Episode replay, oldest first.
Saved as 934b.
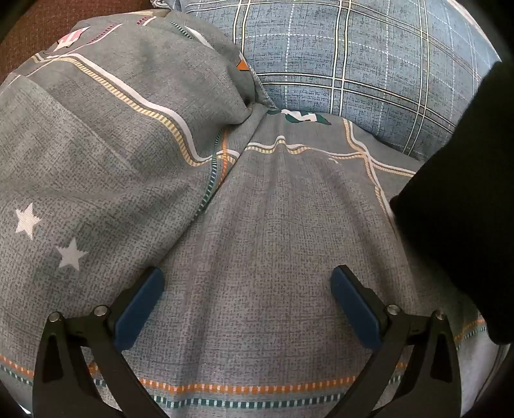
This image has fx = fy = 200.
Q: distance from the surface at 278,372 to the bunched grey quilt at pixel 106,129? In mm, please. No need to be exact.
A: 171 mm
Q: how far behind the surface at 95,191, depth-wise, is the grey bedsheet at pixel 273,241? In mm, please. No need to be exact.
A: 41 mm
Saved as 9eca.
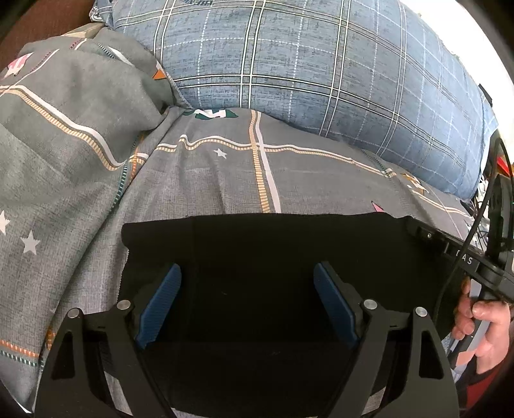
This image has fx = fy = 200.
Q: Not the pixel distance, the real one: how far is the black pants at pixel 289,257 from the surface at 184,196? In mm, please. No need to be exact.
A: 101 mm
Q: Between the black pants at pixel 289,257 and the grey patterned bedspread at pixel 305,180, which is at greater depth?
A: the grey patterned bedspread
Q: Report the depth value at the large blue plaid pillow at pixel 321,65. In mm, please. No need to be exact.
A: 255 mm
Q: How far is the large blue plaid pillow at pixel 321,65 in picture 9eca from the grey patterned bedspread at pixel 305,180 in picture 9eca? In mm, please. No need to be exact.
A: 231 mm
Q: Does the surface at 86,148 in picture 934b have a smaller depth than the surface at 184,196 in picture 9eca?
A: yes
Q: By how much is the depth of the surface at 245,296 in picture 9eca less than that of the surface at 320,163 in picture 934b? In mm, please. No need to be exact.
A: 53 mm
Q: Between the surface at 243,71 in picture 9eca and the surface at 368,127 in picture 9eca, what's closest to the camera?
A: the surface at 243,71 in picture 9eca
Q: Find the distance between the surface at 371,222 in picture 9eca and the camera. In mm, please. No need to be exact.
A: 173 mm
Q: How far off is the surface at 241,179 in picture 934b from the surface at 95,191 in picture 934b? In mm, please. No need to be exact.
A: 107 mm
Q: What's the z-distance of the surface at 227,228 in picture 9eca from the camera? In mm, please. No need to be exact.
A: 148 mm
